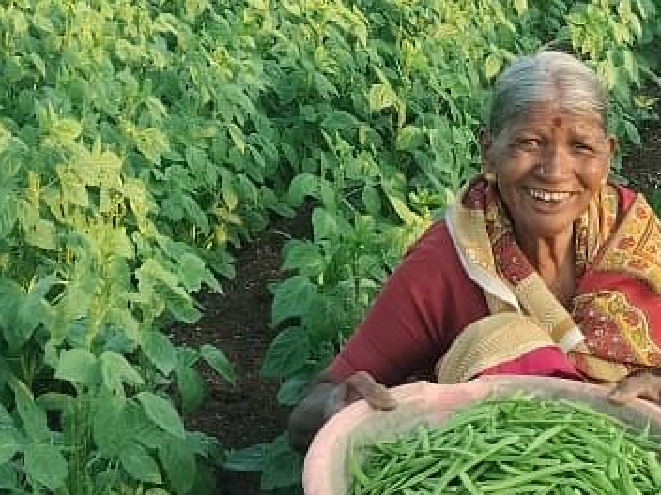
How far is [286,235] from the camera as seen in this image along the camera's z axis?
212 inches

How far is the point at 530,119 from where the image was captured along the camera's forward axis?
2668mm

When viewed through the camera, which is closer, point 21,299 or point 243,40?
point 21,299

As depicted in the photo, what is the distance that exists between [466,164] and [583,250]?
207 centimetres

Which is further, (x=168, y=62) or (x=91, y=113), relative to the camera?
(x=168, y=62)

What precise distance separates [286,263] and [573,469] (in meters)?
1.33

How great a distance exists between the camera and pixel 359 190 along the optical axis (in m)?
5.22

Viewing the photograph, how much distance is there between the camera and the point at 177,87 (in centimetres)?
560

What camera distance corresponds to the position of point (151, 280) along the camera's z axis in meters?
3.29

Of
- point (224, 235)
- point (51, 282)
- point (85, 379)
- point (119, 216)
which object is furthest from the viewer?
point (224, 235)

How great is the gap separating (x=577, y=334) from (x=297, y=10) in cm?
349

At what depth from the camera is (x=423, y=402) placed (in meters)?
2.67

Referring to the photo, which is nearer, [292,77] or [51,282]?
[51,282]

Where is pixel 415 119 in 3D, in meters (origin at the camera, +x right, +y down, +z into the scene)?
(0.41, -0.61, 5.86)

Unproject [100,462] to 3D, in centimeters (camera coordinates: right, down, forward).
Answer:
(-57, 53, 319)

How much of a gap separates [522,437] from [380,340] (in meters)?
0.50

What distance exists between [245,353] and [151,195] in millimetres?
653

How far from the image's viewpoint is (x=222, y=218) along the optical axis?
5167mm

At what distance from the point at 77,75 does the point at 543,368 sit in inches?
115

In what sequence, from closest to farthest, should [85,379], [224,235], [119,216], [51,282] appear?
[85,379]
[51,282]
[119,216]
[224,235]

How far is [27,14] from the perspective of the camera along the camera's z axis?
20.1ft

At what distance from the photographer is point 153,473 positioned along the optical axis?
2884 millimetres

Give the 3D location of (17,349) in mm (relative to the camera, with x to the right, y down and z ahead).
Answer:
(-902, 289, 3684)
